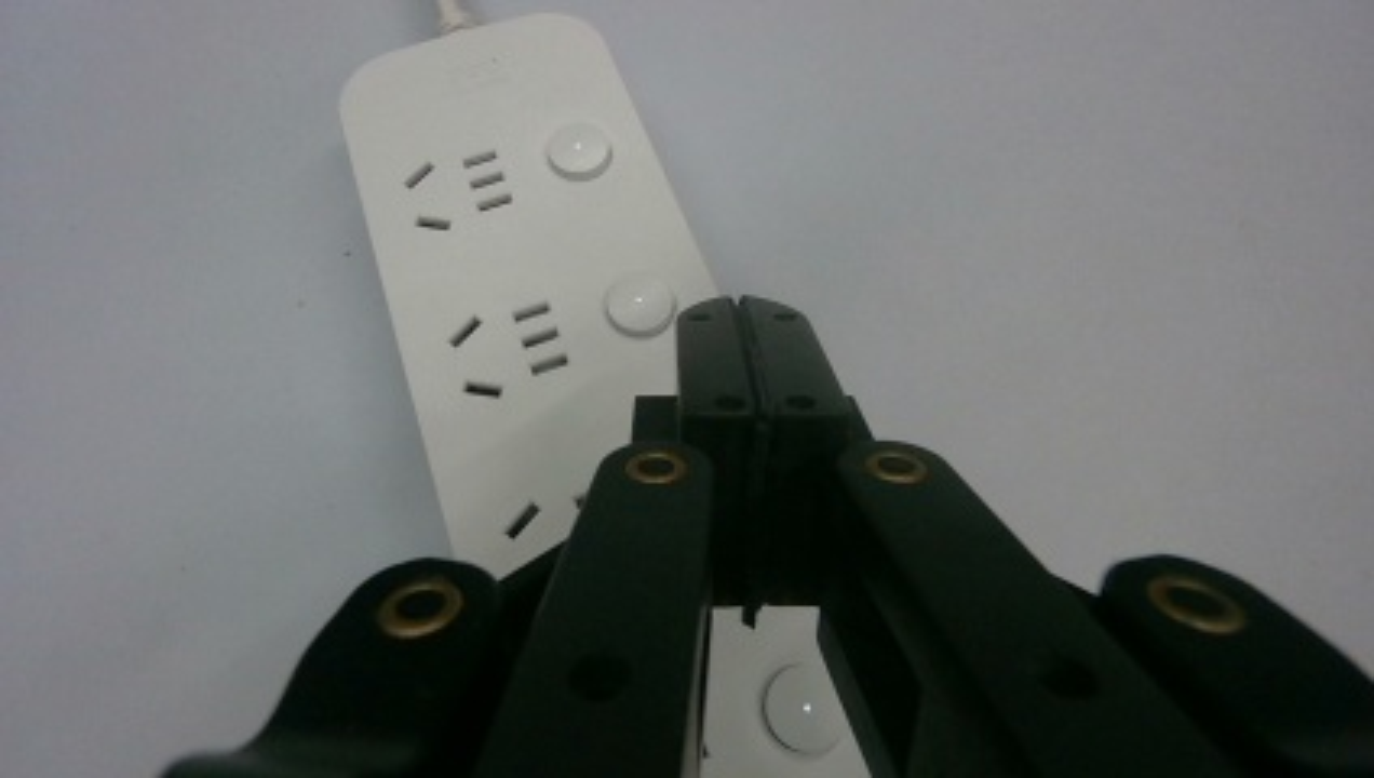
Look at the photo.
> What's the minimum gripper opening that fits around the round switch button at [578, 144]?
0.6 in
